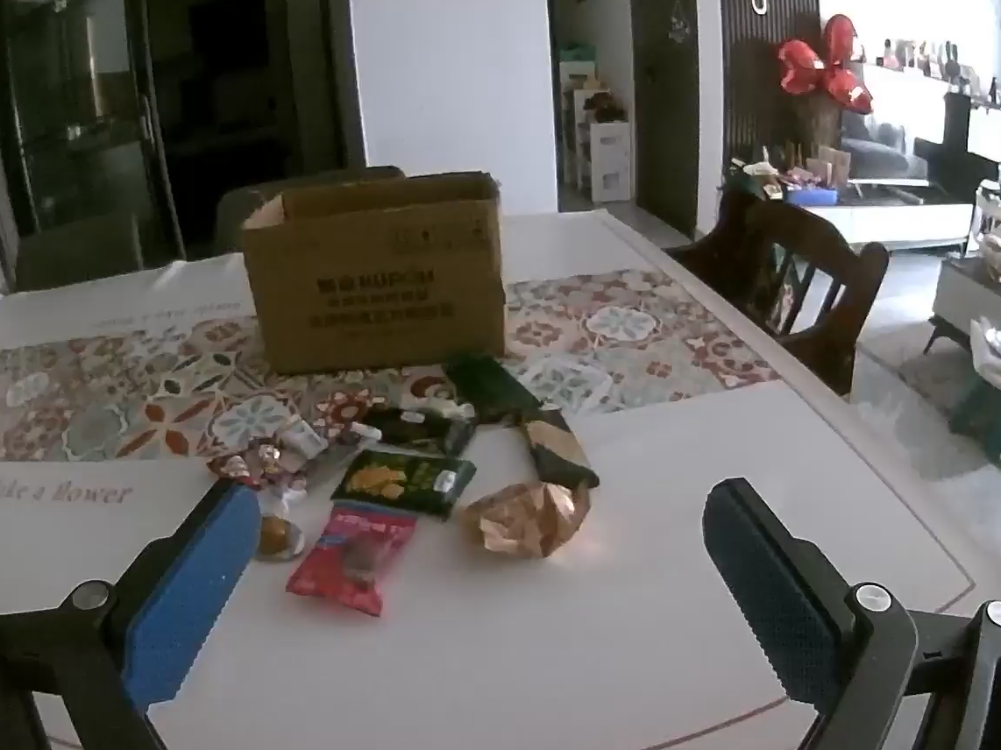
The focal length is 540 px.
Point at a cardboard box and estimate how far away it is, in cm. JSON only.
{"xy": [365, 275], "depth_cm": 45.7}
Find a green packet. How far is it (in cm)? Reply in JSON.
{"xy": [428, 484], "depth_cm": 34.0}
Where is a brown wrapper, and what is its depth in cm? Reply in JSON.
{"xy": [529, 520], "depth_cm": 28.7}
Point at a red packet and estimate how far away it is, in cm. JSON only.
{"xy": [359, 541], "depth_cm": 29.2}
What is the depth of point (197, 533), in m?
0.079
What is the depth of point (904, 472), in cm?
29.9
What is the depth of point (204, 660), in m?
0.225
